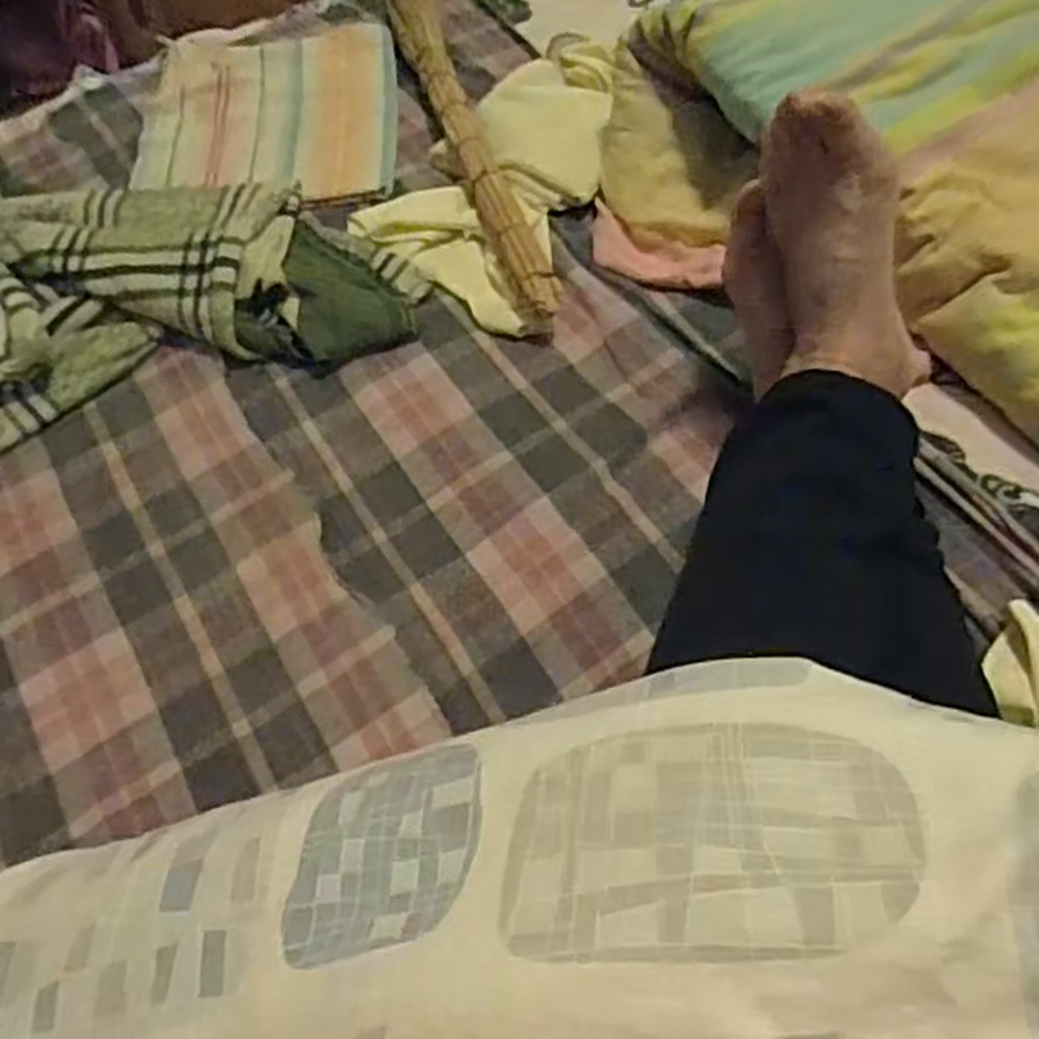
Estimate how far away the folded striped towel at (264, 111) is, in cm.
94.1
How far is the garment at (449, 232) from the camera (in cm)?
86.2
